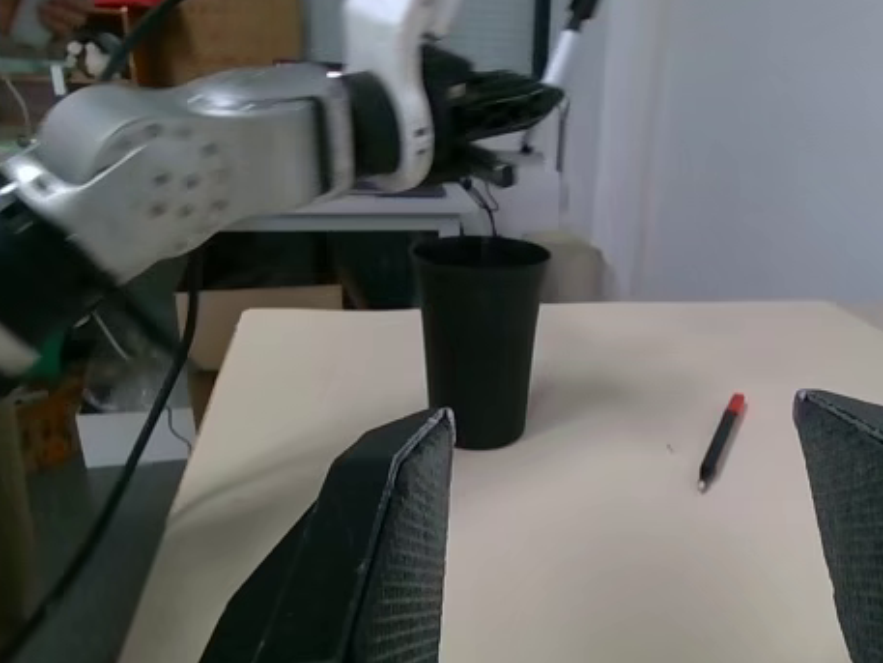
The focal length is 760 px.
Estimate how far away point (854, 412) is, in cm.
8.7
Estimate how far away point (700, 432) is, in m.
0.488
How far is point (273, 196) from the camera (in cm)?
32.2
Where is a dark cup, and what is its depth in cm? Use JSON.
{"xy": [474, 383], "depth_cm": 43.8}
